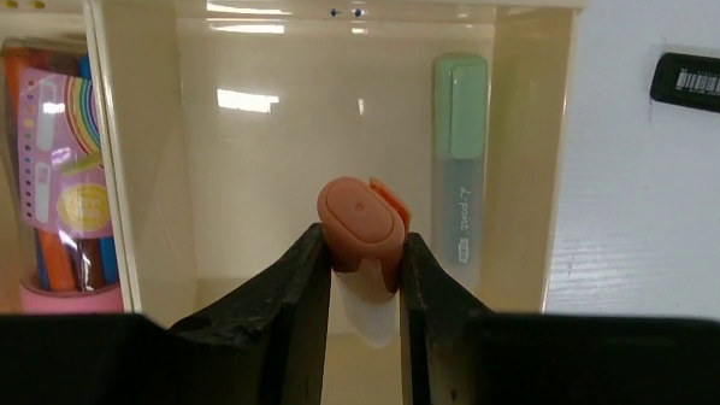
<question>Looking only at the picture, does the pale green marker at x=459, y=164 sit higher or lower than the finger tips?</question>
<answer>higher</answer>
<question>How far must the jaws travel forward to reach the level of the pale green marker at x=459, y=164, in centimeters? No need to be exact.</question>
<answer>7 cm</answer>
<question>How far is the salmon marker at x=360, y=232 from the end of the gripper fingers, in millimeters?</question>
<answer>19 mm</answer>
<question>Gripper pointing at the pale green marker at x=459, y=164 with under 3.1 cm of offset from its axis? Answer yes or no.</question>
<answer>no</answer>
